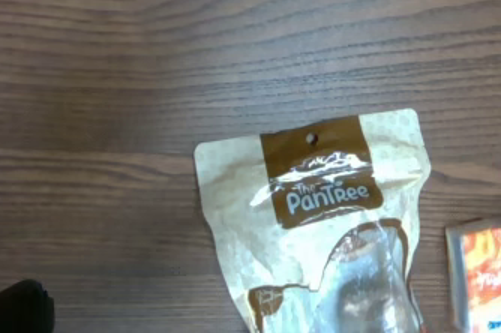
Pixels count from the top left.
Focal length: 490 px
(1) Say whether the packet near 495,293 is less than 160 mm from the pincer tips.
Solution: No.
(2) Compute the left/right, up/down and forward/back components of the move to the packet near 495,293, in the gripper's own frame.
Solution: 133 mm right / 171 mm down / 182 mm forward.
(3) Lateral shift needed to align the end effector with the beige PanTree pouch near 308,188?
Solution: 4 mm right.
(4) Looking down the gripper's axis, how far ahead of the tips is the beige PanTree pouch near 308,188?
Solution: About 191 mm.
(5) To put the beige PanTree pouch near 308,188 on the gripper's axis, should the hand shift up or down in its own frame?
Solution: Down.
